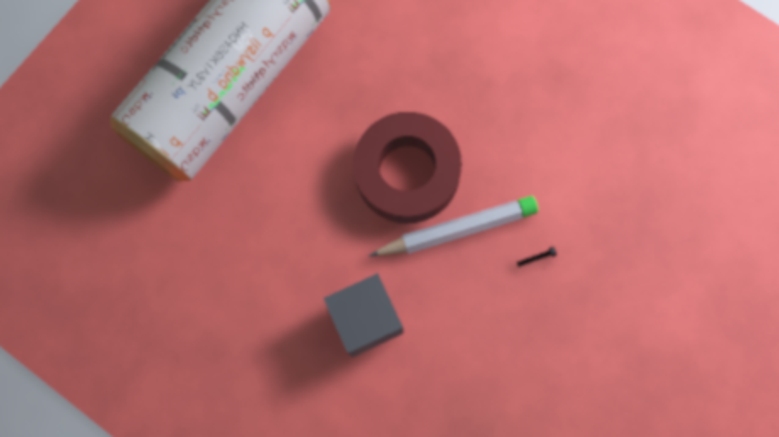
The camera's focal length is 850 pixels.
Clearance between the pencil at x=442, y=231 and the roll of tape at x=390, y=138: 0.5 centimetres
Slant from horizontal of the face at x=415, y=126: 1 deg
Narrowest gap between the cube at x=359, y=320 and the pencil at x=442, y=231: 1.4 centimetres
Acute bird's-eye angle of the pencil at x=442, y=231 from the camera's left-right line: 17 deg
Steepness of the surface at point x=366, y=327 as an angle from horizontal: 0 deg
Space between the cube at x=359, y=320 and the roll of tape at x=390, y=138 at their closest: 3.5 centimetres
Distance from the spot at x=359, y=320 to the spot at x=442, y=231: 7.2 centimetres
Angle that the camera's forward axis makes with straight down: 14 deg
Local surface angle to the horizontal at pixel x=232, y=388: 0 deg
